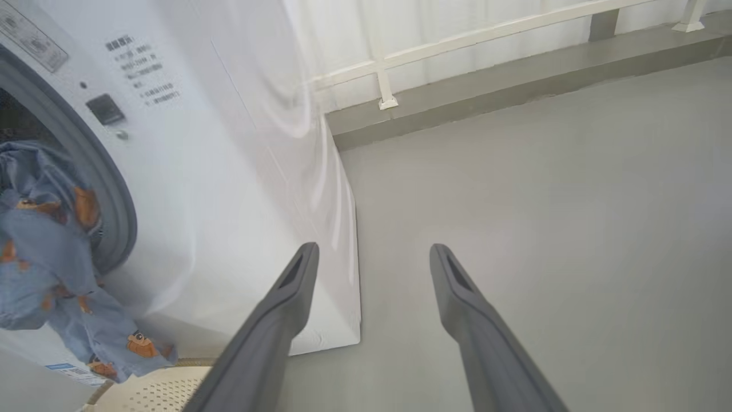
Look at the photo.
Query: the spot at (404,145) vs the spot at (107,215), which is further away
Result: The spot at (404,145).
Query: How much farther from the viewer is the spot at (412,146) than the spot at (667,222)?
Result: 48.1 centimetres.
Query: Which is further into the scene, the spot at (462,92) or the spot at (413,266)?
Result: The spot at (462,92).
Query: Measure the spot at (404,145) to the spot at (412,146), straight line.
Result: 3.5 centimetres.
Query: the depth at the spot at (553,67)?
Result: 99.4 centimetres.
Query: If you stretched a string from the spot at (107,215) straight to the spot at (667,222), how long would it be?
Result: 91.6 centimetres.
Query: Length of the straight line joining the spot at (413,266) and the spot at (553,67)?
Result: 96.7 centimetres.
